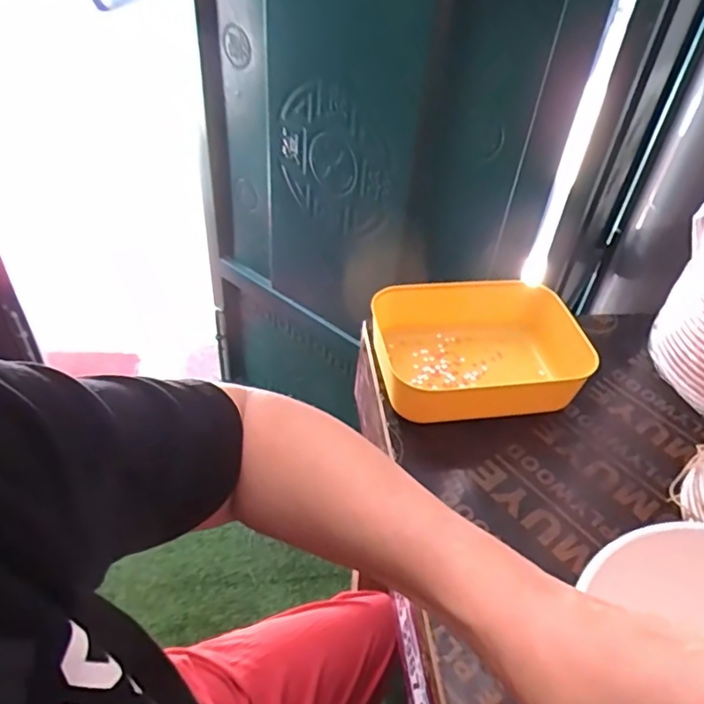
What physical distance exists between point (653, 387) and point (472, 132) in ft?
1.463

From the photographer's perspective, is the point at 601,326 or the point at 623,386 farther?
the point at 601,326

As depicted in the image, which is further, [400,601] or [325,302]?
[325,302]

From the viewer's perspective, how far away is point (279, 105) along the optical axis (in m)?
0.979

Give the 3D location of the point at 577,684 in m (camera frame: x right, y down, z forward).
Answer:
(0.076, 0.112, 0.194)

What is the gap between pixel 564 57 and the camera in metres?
0.641

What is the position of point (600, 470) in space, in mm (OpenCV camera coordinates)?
(214, 101, 493)

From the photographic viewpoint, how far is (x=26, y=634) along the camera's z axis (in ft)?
0.675

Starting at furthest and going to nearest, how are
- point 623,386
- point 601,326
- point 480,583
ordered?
point 601,326 → point 623,386 → point 480,583

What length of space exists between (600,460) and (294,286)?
82.6 cm

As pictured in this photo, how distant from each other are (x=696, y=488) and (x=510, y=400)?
0.155 meters

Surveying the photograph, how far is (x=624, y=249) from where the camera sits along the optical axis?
150.0 cm

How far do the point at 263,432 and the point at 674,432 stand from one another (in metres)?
0.407

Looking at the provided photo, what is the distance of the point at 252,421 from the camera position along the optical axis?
13.32 inches

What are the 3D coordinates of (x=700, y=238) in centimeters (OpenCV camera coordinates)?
(32.4, -10.6, 53.3)

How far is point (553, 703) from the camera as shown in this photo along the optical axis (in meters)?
0.197

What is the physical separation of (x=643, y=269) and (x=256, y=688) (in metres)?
1.374

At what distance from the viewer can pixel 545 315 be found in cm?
59.6

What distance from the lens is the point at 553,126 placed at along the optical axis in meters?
0.690

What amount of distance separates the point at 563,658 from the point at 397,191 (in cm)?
80.5

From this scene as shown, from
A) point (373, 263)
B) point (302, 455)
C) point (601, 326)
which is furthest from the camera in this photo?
point (373, 263)

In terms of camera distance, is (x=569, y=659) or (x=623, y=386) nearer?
(x=569, y=659)

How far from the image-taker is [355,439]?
332mm
